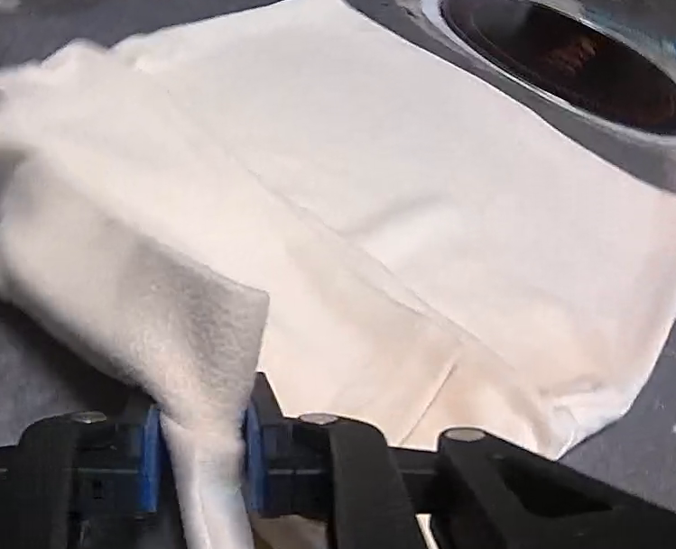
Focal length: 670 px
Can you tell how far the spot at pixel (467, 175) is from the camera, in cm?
29.8cm.
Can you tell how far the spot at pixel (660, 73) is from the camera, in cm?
53.4cm.
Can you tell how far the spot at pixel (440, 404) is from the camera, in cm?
18.8cm.
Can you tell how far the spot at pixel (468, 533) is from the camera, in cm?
7.6cm.
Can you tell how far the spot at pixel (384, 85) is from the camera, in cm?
33.8cm.
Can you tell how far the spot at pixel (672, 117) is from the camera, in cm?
46.1cm.
